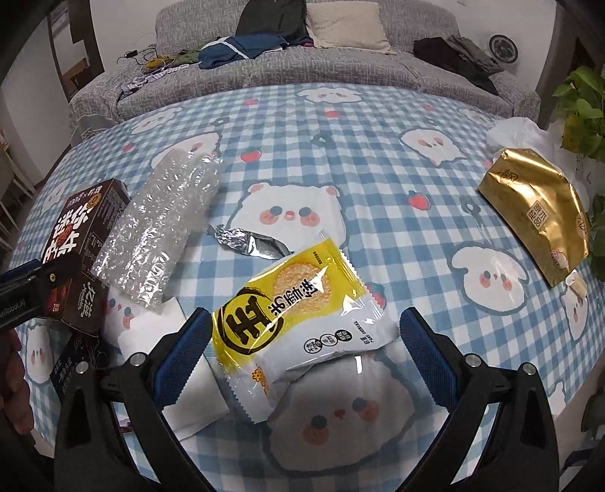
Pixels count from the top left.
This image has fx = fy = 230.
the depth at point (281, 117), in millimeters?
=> About 287 mm.
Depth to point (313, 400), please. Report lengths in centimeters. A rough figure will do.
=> About 12 cm.
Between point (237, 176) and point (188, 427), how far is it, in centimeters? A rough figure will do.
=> About 22 cm.
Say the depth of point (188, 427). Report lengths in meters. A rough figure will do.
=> About 0.10 m.
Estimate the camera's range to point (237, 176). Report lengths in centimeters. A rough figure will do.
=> About 22 cm.
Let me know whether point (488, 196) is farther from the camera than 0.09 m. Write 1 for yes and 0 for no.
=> 1
